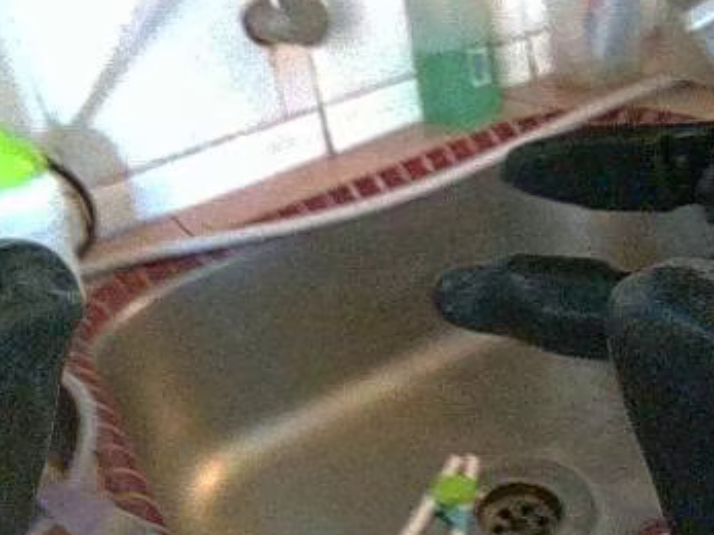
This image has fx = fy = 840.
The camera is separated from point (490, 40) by 61.8 cm.
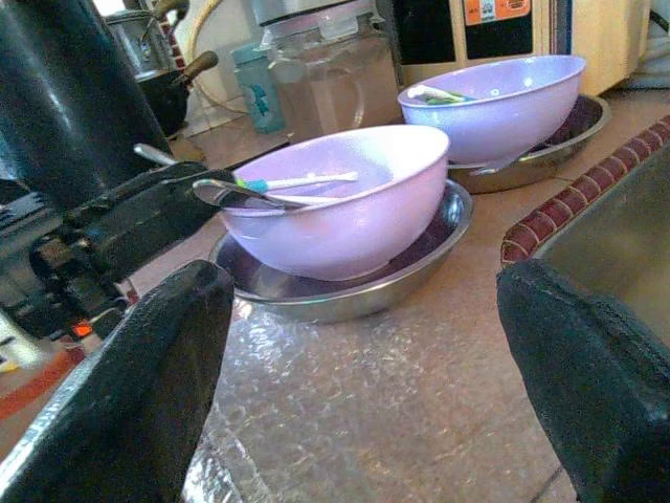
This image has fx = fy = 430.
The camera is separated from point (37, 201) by 18.0 cm.
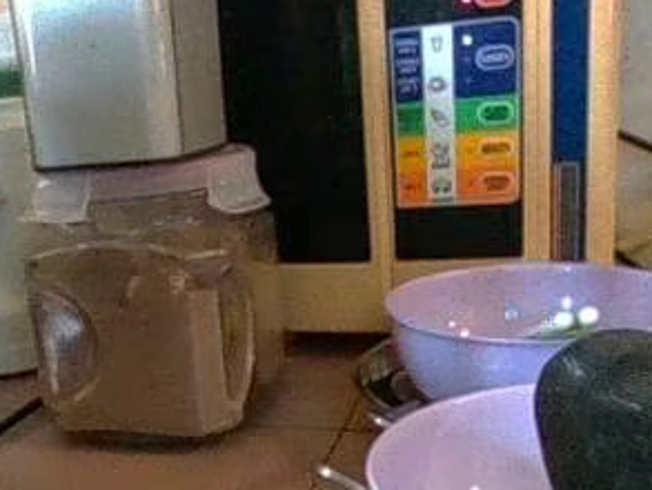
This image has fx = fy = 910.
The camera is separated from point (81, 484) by 42.2 cm.
